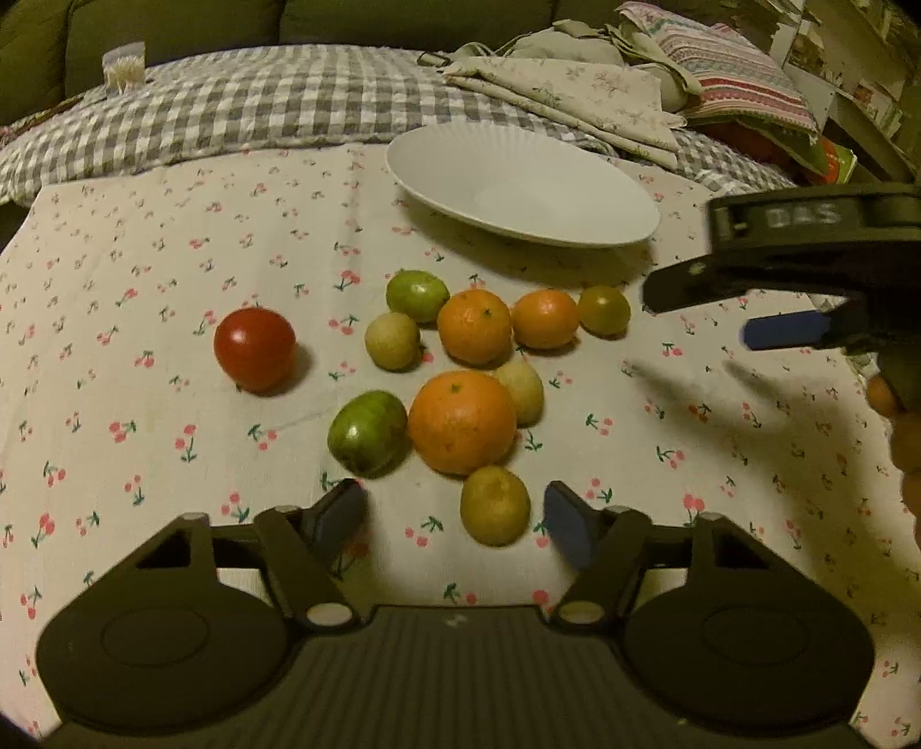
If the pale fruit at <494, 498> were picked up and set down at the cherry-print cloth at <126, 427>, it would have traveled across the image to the left.
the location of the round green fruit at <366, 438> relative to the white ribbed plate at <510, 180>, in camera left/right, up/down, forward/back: 8.2 cm left, 20.1 cm down and 18.8 cm back
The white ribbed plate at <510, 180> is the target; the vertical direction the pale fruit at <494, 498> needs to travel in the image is up.
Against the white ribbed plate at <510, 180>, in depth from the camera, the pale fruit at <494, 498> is closer.
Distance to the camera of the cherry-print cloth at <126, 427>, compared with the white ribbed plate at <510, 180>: closer.
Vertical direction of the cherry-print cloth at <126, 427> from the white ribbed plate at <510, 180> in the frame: down
